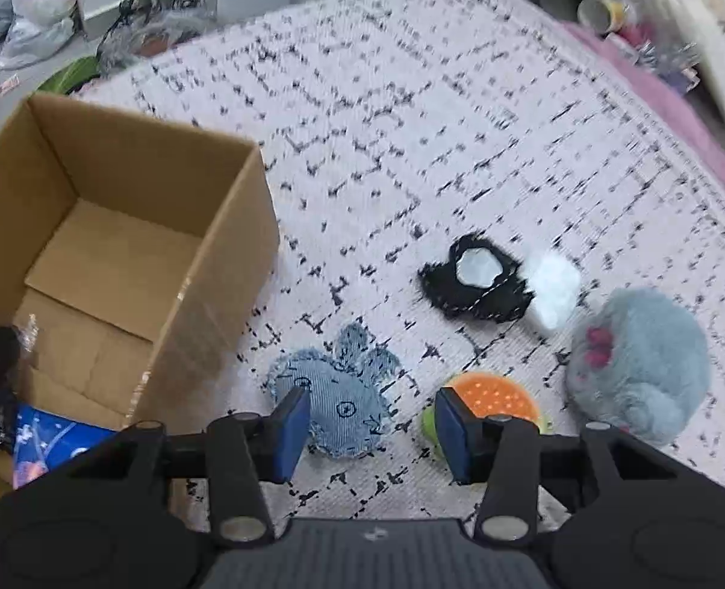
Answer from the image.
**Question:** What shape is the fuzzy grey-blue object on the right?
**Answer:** It is roughly round, like a ball.

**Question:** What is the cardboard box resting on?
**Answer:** A white cloth with black marks

**Question:** Which is farther away in this picture, the blue denim bunny toy located at (x=337, y=400) or the black-and-white furry toy located at (x=476, y=280)? Tell me briefly.
**Answer:** The black-and-white furry toy, by depth.

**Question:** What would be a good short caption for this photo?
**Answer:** Robot gripper over scattered small items

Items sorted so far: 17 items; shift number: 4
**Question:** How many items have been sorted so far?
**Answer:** 17 items

